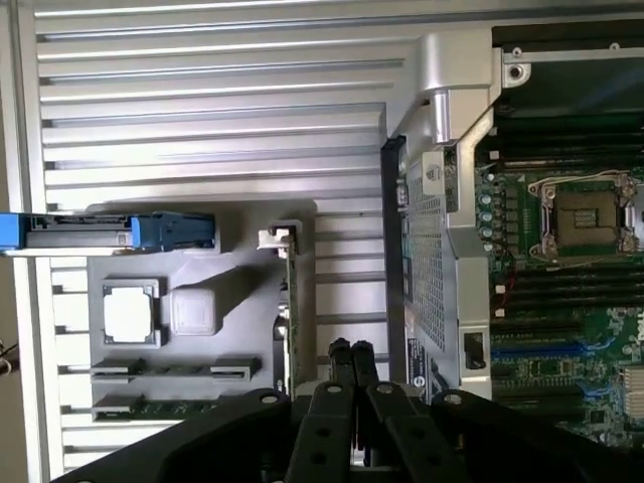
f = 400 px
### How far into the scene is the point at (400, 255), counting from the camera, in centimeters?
roughly 36 cm

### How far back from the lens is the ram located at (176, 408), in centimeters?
roughly 36 cm

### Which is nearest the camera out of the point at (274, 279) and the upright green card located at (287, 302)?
the upright green card located at (287, 302)

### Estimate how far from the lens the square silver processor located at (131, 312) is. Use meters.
roughly 0.36 m

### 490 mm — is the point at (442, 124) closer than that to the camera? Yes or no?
yes

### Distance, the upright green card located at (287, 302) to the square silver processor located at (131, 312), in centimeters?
roughly 16 cm

